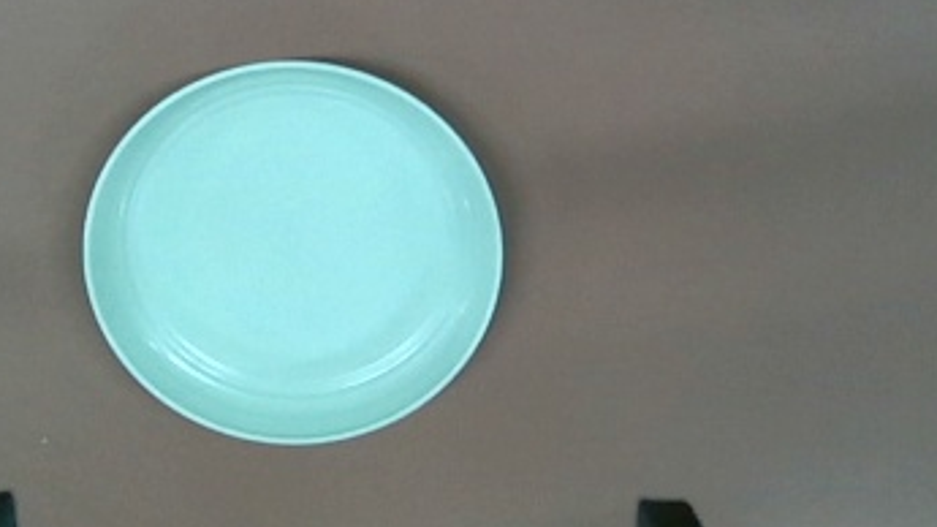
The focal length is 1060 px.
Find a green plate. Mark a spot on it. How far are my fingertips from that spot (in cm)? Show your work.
Where the fingertips would meet: at (336, 522), depth: about 16.4 cm
Green plate: at (294, 253), depth: about 52.2 cm
Ahead = object depth - fingertip depth = 52.2 - 16.4 = 35.8 cm
Right of the fingertips: about -4.4 cm
Down from the fingertips: about -0.3 cm
Straight-line distance = sqrt(ahead^2 + right^2 + down^2) = sqrt(35.8^2 + (-4.4)^2 + (-0.3)^2) = 36.1 cm
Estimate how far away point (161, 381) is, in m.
0.524
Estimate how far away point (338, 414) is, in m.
0.536
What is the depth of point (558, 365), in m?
0.551
